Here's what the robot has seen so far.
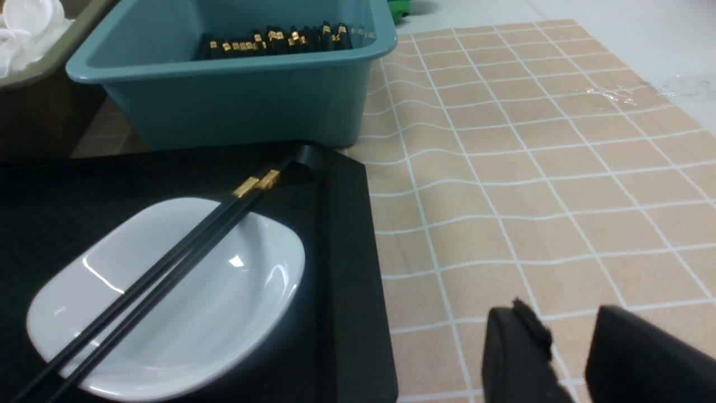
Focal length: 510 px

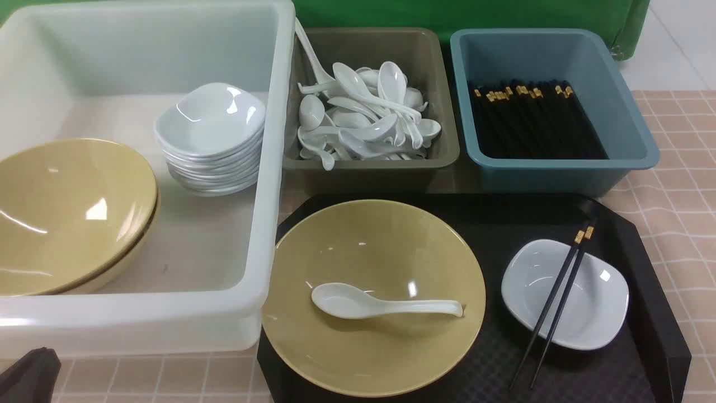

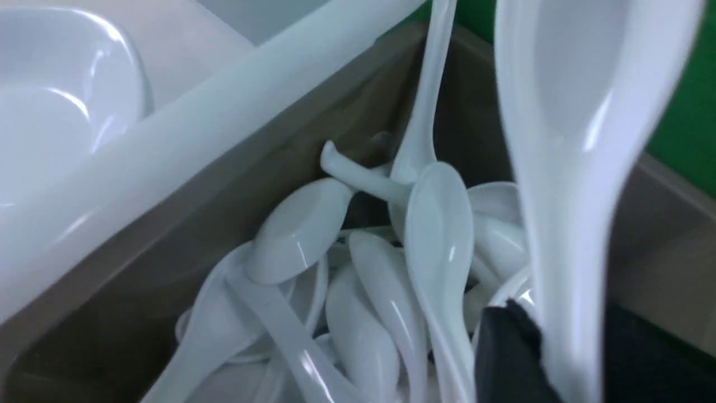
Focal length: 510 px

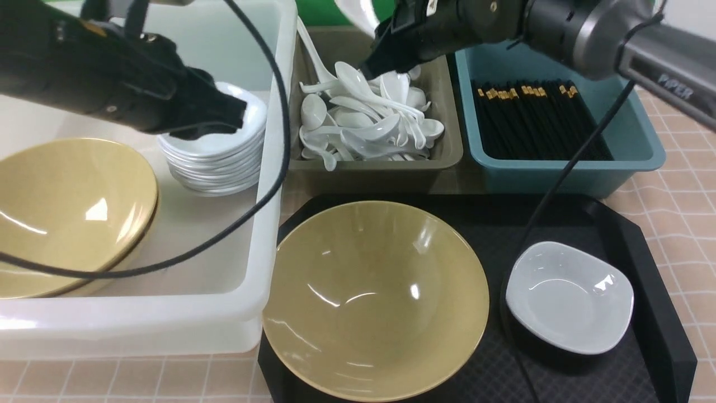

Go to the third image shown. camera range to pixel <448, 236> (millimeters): 254
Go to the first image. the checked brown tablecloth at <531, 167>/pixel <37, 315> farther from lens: checked brown tablecloth at <531, 167>
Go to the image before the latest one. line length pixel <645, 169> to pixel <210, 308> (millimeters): 244
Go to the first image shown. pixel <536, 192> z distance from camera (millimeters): 365
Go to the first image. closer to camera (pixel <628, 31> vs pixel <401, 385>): pixel <401, 385>
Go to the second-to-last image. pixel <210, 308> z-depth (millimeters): 243
